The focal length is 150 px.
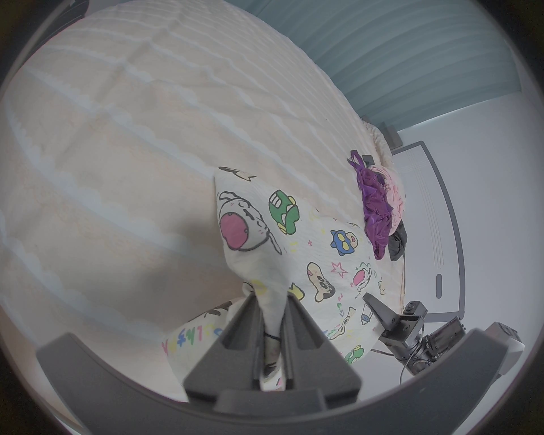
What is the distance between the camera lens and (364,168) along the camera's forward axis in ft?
1.460

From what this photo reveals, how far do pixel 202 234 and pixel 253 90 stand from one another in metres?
0.255

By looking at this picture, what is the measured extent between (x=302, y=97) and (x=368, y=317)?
503 mm

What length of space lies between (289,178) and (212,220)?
13.0 centimetres

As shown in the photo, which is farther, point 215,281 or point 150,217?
point 215,281

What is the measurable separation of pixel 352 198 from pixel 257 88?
0.335 metres

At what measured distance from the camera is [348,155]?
42.9cm

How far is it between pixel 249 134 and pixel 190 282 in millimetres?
187

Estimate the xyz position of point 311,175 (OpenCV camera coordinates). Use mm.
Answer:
(70, -74, 250)

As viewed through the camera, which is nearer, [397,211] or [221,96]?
[221,96]

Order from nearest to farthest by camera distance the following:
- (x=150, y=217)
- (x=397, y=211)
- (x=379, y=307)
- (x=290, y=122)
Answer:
(x=150, y=217)
(x=379, y=307)
(x=290, y=122)
(x=397, y=211)

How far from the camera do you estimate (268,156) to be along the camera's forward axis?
0.195 meters

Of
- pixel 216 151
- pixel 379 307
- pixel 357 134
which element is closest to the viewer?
pixel 216 151

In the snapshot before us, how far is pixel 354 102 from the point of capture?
1067 mm

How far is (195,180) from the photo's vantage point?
0.423 ft

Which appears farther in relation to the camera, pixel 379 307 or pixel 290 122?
pixel 290 122

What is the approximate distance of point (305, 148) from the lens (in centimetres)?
26.0

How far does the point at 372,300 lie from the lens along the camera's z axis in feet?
0.582

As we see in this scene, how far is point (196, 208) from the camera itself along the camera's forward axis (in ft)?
0.412

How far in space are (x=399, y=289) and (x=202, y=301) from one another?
43.24 inches

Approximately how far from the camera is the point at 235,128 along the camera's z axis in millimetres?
169

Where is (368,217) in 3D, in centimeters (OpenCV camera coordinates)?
(28.4, 0.1, 38.4)

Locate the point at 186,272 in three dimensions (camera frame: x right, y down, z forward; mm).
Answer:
(-72, 46, 108)
